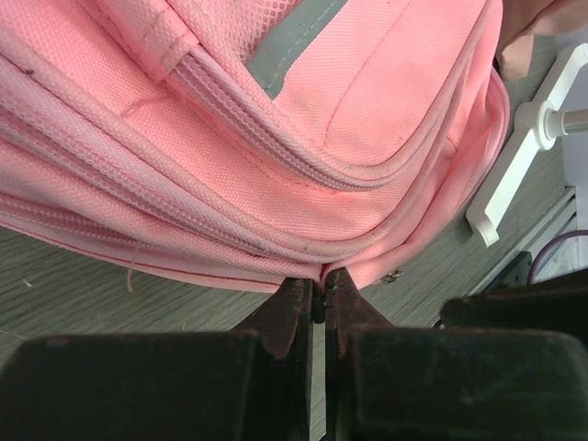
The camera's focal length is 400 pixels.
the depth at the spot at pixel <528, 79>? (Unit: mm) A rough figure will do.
455 mm.
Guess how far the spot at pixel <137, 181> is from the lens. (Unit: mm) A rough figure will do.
94 mm.
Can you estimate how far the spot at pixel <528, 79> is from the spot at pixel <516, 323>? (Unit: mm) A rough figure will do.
414 mm.
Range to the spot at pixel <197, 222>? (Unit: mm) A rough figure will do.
104 mm.
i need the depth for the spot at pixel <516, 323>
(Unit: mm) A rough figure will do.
156 mm.
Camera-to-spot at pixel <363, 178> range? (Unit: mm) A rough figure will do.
136 mm.
